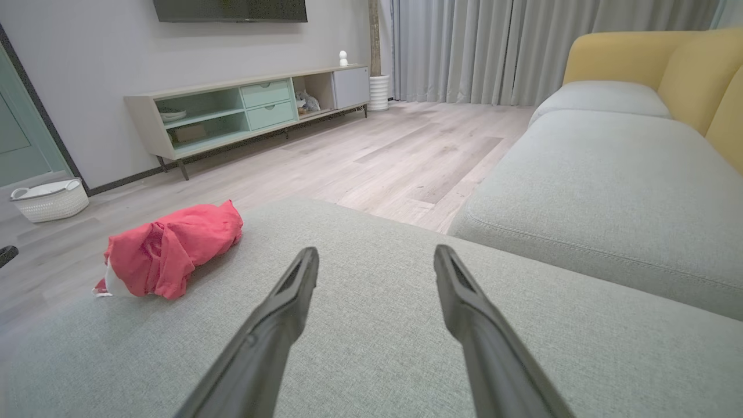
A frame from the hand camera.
What would you say the width of the garment at pixel column 168, row 249 is?
9 centimeters wide.
Which is farther out, the garment at pixel column 168, row 249 or the low TV cabinet at pixel column 249, row 110?
I think the low TV cabinet.
